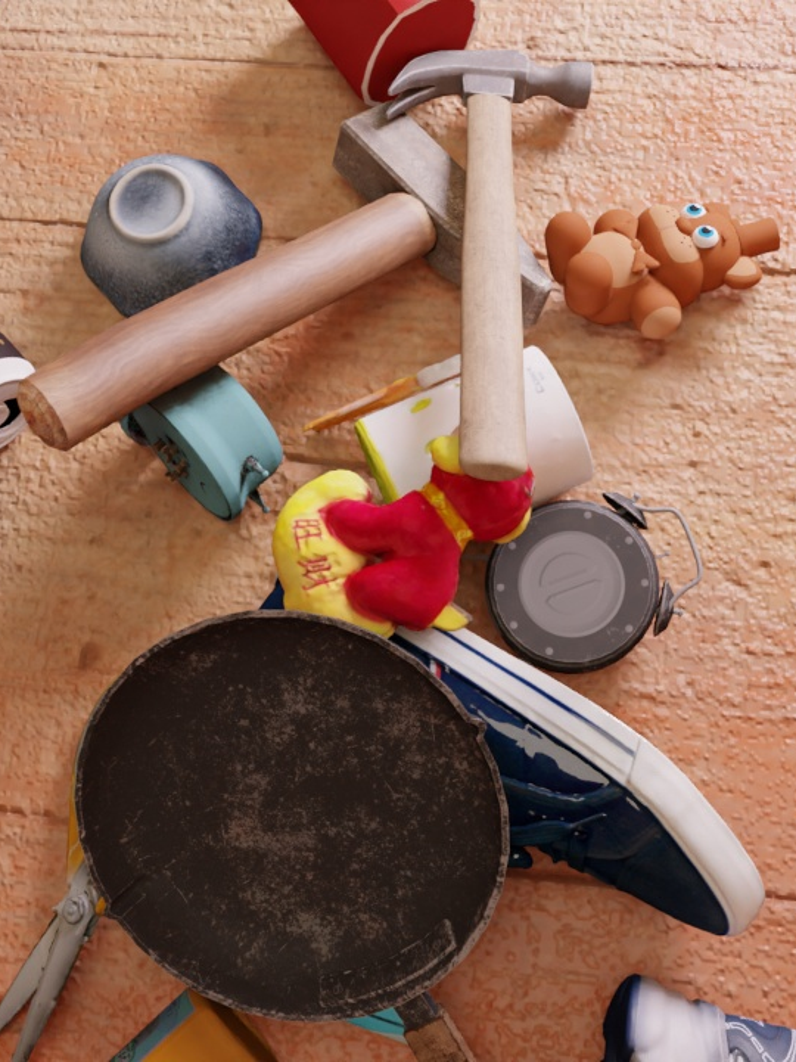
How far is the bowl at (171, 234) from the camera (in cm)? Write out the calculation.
Opposite edges: (85, 272), (246, 195)
Real size across the line of sight ≈ 10.5 cm
Size in the image = √((246 - 85)² + (272 - 195)²) = 178 px
Focal length ≈ 1350 px
Depth = focal length · real size / size in the image = 1350 · 10.5 / 178 = 79.6 cm
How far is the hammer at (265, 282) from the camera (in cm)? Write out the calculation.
Opposite edges: (29, 421), (431, 137)
Real size across the line of sight ≈ 26.2 cm
Size in the image = √((431 - 29)² + (421 - 137)²) = 492 px
Depth = focal length · real size / size in the image = 1350 · 26.2 / 492 = 71.9 cm
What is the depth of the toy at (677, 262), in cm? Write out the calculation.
Opposite edges: (548, 261), (780, 243)
Real size across the line of sight ≈ 13.1 cm
Size in the image = √((780 - 548)² + (261 - 243)²) = 233 px
Depth = focal length · real size / size in the image = 1350 · 13.1 / 233 = 75.9 cm
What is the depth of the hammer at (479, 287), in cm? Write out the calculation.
Opposite edges: (534, 62), (463, 469)
Real size across the line of sight ≈ 21.8 cm
Size in the image = √((534 - 463)² + (469 - 62)²) = 413 px
Depth = focal length · real size / size in the image = 1350 · 21.8 / 413 = 71.3 cm
